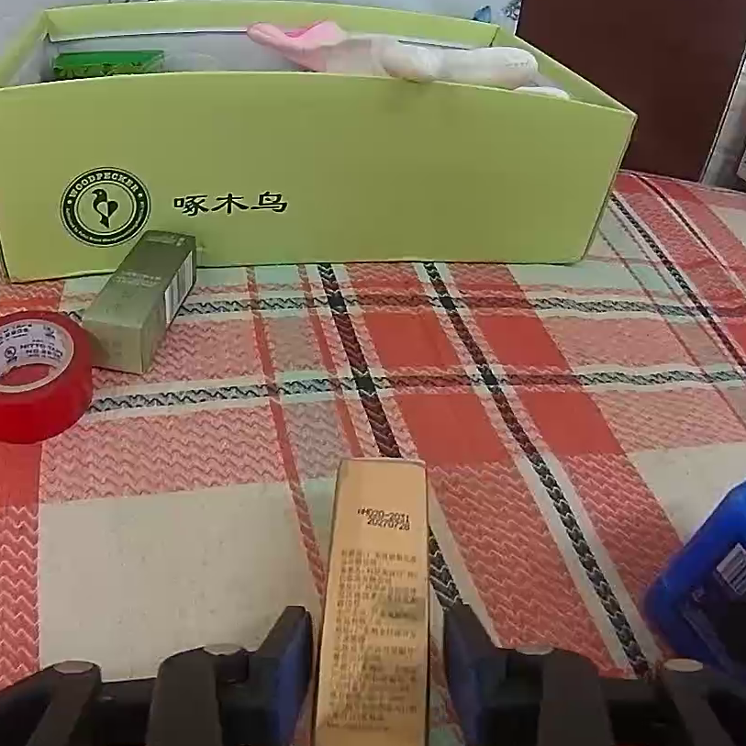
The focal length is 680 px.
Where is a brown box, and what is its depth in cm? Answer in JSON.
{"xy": [370, 701], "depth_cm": 12.3}
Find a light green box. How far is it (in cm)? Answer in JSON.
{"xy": [278, 167], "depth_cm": 24.6}
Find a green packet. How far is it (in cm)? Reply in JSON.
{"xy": [94, 63], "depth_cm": 30.0}
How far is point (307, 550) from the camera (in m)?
0.190
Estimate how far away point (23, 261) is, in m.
0.240
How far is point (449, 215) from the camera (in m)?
0.285
